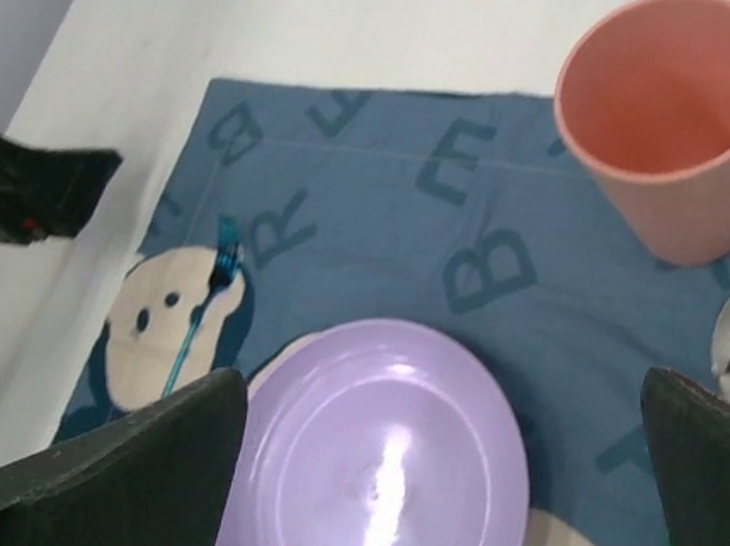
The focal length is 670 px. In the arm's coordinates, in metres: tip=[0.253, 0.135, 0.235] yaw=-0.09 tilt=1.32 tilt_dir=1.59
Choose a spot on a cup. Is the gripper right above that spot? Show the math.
Cup: pixel (672, 114)
Spot straight below the gripper: (618, 498)
Offset right in the image ≈ 0.056 m
Offset up in the image ≈ 0.175 m
Image right, in the arm's axes = (cos(yaw), sin(yaw)) = (cos(-0.09), sin(-0.09)) = (0.996, -0.090)
Image up, in the arm's axes = (-sin(yaw), cos(yaw)) = (0.090, 0.996)
Move = offset right × image right + offset up × image up = 0.056 × (0.996, -0.090) + 0.175 × (0.090, 0.996) = (0.072, 0.169) m
Goal = tip + move = (0.253, 0.135) + (0.072, 0.169) = (0.325, 0.304) m
Length of the move = √(0.072² + 0.169²) = 0.184 m
Lined up (within 0.02 m)? 0.184 ≥ 0.02, so no
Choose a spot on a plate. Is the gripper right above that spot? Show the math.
Plate: pixel (371, 507)
Spot straight below the gripper: (618, 498)
Offset right in the image ≈ -0.141 m
Offset up in the image ≈ 0.002 m
Image right, in the arm's axes = (cos(yaw), sin(yaw)) = (cos(-0.09), sin(-0.09)) = (0.996, -0.090)
Image up, in the arm's axes = (-sin(yaw), cos(yaw)) = (0.090, 0.996)
Move = offset right × image right + offset up × image up = -0.141 × (0.996, -0.090) + 0.002 × (0.090, 0.996) = (-0.140, 0.015) m
Goal = tip + move = (0.253, 0.135) + (-0.140, 0.015) = (0.113, 0.150) m
Length of the move = √((-0.140)² + 0.015²) = 0.141 m
Lined up (within 0.02 m)? 0.141 ≥ 0.02, so no
